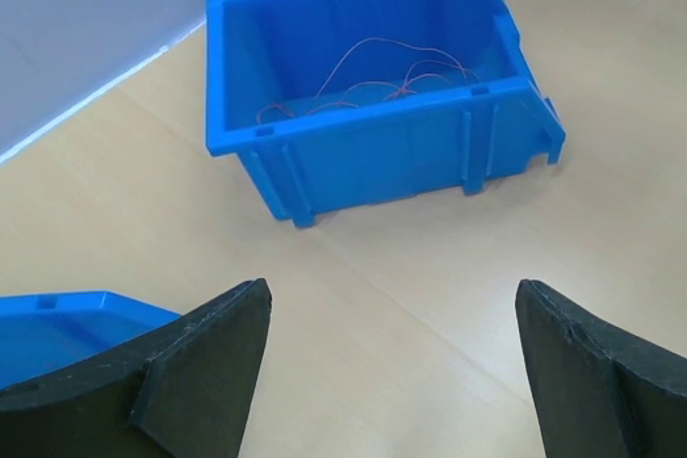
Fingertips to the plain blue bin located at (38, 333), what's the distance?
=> I estimate 0.25 m.
